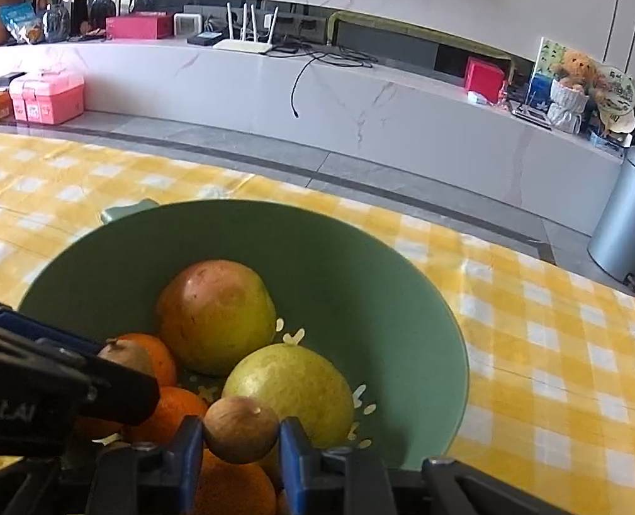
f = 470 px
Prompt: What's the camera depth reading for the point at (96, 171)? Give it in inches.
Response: About 17.7 in

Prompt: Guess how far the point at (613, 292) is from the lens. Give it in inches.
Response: About 17.0 in

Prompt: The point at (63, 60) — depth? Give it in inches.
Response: About 65.6 in

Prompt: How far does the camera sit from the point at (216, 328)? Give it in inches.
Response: About 9.0 in

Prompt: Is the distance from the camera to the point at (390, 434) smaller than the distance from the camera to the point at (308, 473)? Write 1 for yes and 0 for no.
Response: 0

